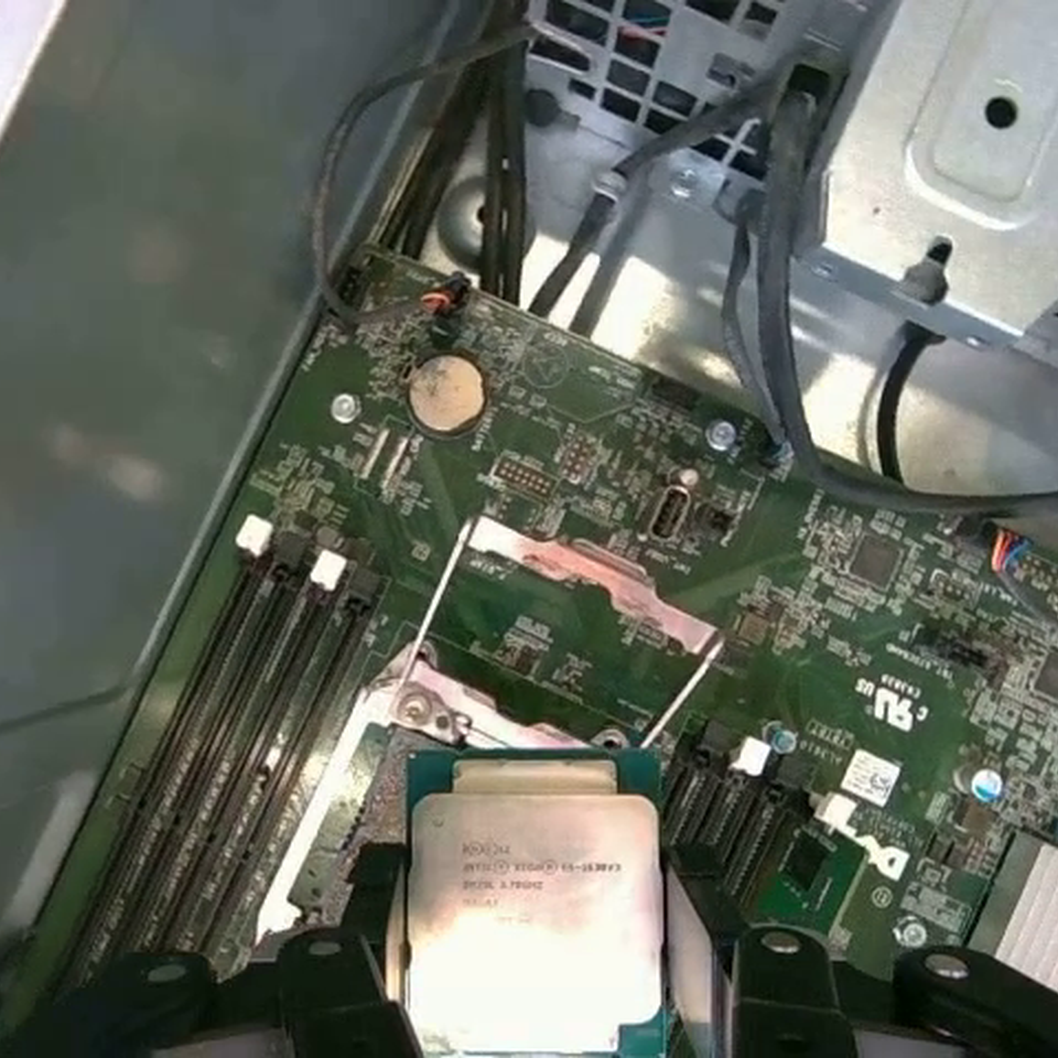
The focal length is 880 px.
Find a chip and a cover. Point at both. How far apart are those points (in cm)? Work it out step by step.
Chip: pixel (538, 904), depth ~ 14.9 cm
Cover: pixel (571, 569), depth ~ 23.3 cm
Difference in the image plane ~ 5.6 cm
Depth difference = 23.3 - 14.9 = 8.4 cm
Straight-line distance = sqrt(difference in the image plane**2 + depth difference**2) = sqrt(5.6**2 + 8.4**2) = 10.1 cm
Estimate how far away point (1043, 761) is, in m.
0.231
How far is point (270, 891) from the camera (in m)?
0.230
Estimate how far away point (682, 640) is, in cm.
23.2
